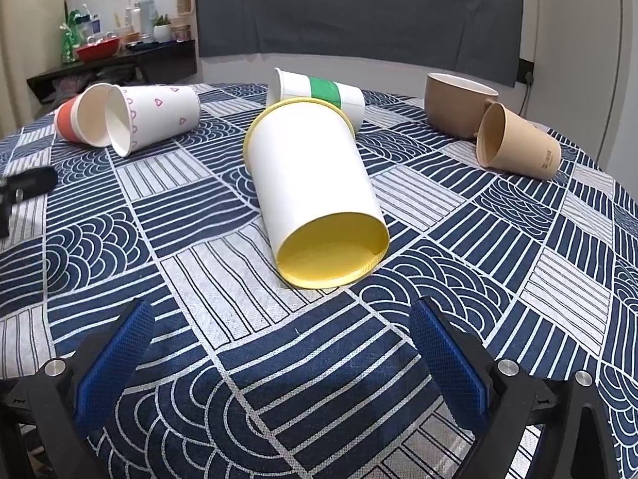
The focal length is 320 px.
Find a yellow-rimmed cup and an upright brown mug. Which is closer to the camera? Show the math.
Yellow-rimmed cup: at (315, 199), depth ≈ 13.1 cm
Upright brown mug: at (459, 101), depth ≈ 31.0 cm
Compare the depths: 13.1 < 31.0
Closer: yellow-rimmed cup
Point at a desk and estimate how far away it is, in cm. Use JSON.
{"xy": [536, 307], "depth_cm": 13.1}
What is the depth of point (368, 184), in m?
0.142
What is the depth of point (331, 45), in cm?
93.9
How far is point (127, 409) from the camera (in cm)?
9.7
